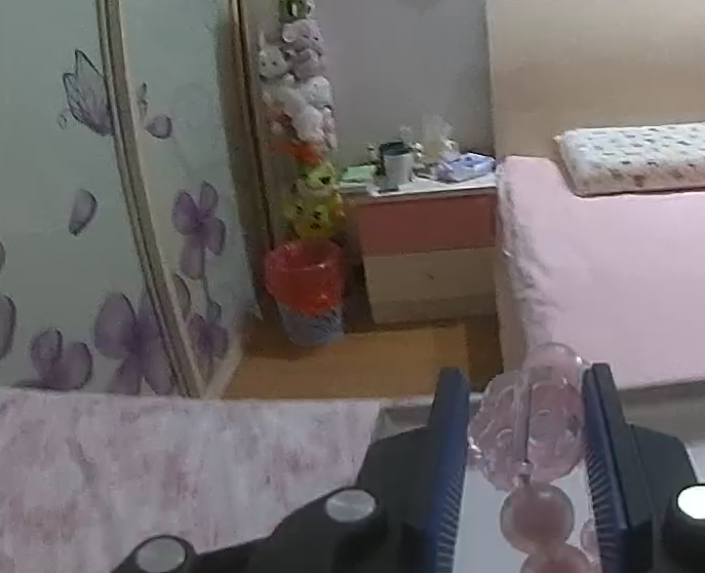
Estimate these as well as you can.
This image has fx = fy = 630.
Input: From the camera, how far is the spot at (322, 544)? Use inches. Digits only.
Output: 2.9
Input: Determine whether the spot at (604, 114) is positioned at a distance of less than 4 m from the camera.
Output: Yes
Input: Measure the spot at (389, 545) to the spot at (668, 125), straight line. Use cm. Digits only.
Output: 218.0
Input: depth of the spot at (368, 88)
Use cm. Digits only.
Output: 218.6
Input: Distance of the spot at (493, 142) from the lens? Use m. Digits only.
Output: 2.180
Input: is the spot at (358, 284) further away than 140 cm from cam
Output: Yes
